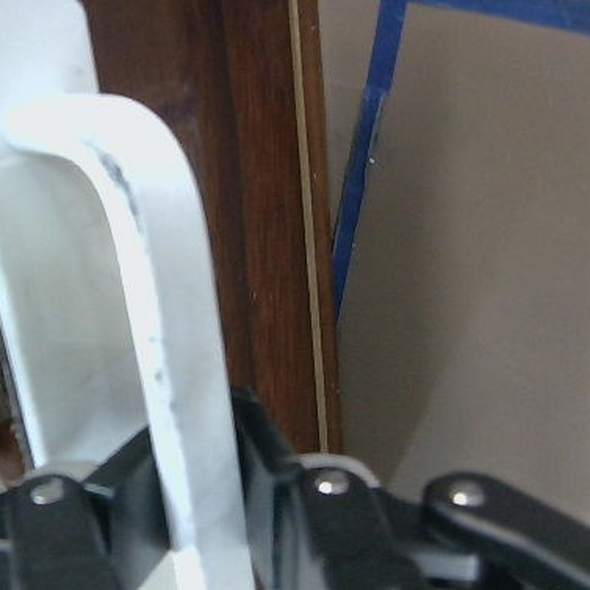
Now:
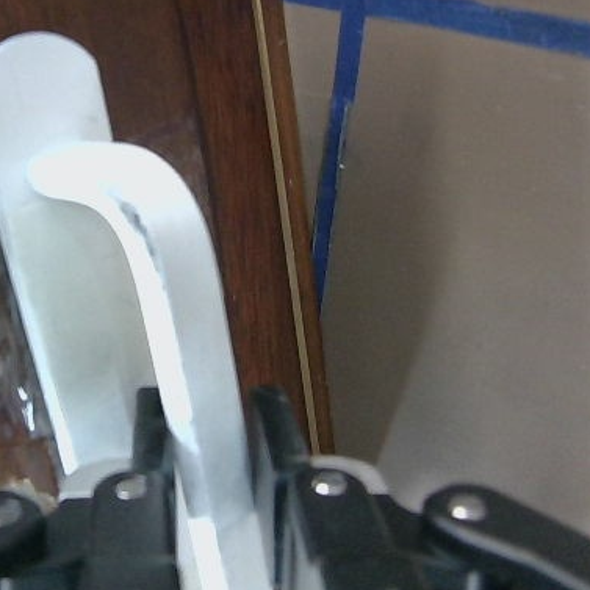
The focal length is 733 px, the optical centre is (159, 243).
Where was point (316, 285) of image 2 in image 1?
[334, 288]
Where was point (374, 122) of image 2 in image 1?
[410, 115]
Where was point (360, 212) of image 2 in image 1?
[388, 210]
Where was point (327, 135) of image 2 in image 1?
[357, 128]
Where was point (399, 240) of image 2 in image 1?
[429, 240]
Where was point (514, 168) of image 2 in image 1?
[562, 164]
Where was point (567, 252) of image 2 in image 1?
out of view
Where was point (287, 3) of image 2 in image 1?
out of view
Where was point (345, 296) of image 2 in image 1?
[364, 300]
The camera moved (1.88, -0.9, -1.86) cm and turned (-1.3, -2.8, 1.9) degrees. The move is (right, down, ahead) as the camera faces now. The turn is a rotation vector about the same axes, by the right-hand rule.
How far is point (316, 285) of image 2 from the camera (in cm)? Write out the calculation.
Match in image 1: (334, 288)
Lens distortion: small
Without the rotation = (334, 288) rotated by (1.3, 2.8, -1.9) degrees = (373, 265)
Shift in x = 373 - 316 = 57 px
Pixels from centre = 373 - 159 = 214 px
Depth = (focal length * move right - pixels from centre * move ahead) / shift = (733 * 1.88 - 214 * (-1.86)) / 57 = (1378.04 - (-398.04)) / 57 = 1776.08 / 57 = 31.2 cm
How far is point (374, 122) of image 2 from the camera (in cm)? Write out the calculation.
Match in image 1: (410, 115)
Lens distortion: small
Without the rotation = (410, 115) rotated by (1.3, 2.8, -1.9) degrees = (447, 86)
Shift in x = 447 - 374 = 73 px
Pixels from centre = 447 - 159 = 288 px
Depth = (focal length * move right - pixels from centre * move ahead) / shift = (733 * 1.88 - 288 * (-1.86)) / 73 = (1378.04 - (-535.68)) / 73 = 1913.72 / 73 = 26.2 cm
